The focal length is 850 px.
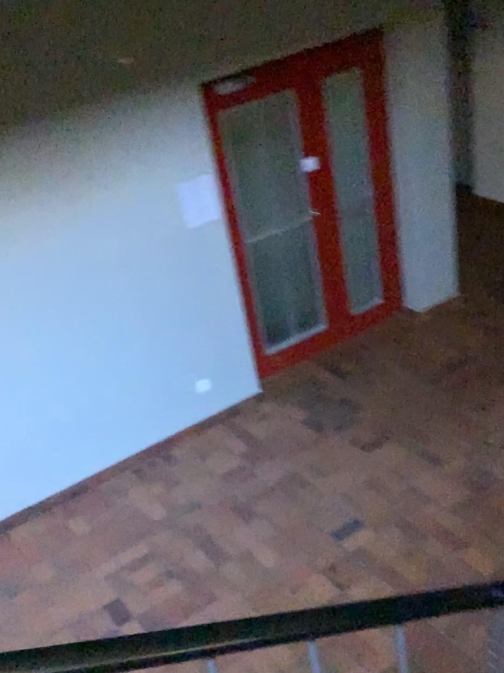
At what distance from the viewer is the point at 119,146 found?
4813 millimetres

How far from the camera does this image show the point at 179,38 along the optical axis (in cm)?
479

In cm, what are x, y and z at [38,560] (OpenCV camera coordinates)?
(-123, 129, 493)

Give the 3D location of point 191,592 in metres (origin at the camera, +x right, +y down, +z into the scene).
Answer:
(-0.32, 1.37, 4.51)

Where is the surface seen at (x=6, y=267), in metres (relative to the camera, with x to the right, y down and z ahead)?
(-1.33, -0.37, 4.71)

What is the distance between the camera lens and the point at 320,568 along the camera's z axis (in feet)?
14.9

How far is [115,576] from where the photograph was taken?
475 centimetres

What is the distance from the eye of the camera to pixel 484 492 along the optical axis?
15.9 feet

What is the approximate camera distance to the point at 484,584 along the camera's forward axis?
13.8 feet

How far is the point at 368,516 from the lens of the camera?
15.9ft

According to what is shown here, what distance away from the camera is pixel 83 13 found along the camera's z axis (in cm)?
446

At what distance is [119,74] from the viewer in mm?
4665
